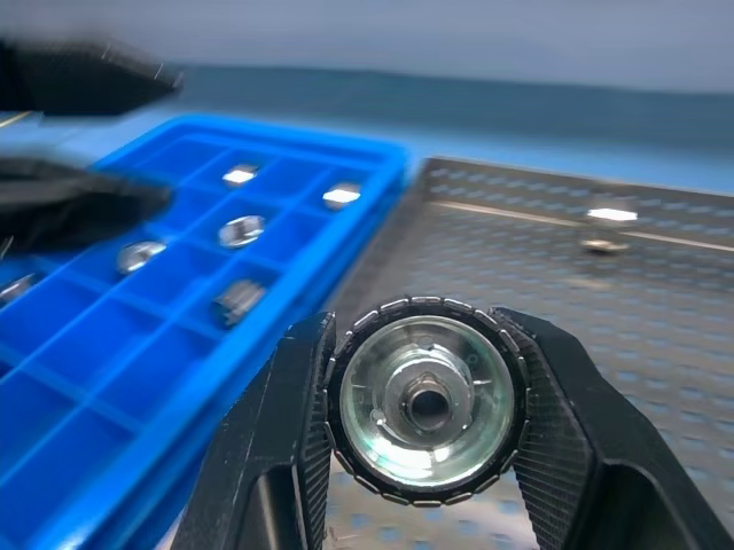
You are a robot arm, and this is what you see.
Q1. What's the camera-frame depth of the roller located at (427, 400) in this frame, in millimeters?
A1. About 82 mm.

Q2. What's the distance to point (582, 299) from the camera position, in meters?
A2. About 0.293 m.

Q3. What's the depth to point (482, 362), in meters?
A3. About 0.083 m.

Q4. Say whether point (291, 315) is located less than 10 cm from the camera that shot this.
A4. No.

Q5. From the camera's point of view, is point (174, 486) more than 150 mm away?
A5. Yes.

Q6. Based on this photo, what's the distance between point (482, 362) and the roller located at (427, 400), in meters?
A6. About 0.012 m.

